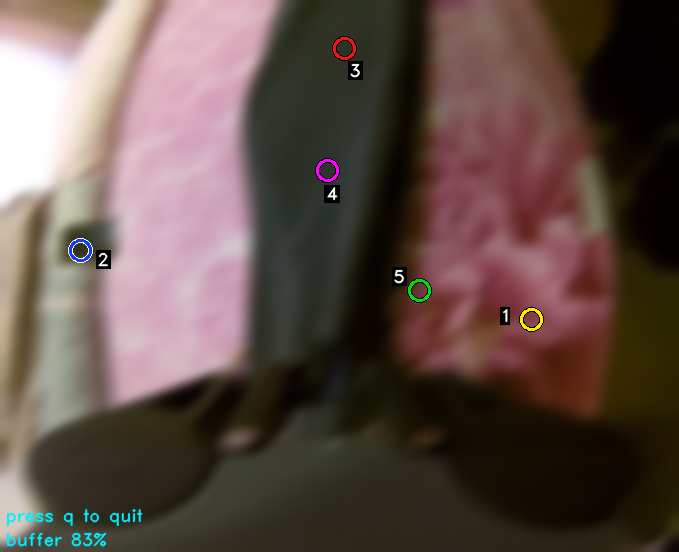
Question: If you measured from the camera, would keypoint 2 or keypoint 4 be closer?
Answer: Going with keypoint 4.

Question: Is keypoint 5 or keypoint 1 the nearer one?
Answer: Keypoint 1 is in front.

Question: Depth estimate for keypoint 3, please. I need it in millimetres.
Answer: Close to 191 mm.

